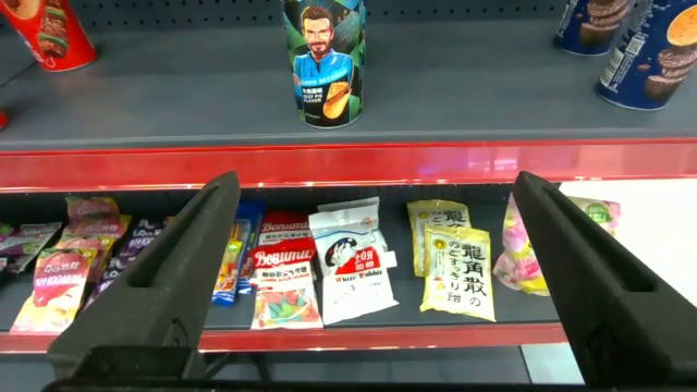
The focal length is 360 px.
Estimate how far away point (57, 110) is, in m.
0.391
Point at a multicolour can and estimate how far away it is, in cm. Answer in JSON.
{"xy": [45, 22], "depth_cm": 41.9}
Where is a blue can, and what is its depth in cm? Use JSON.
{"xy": [591, 21], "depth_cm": 42.6}
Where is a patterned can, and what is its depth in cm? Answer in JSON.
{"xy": [325, 22], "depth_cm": 27.4}
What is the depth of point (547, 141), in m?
0.335
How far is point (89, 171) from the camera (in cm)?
34.4
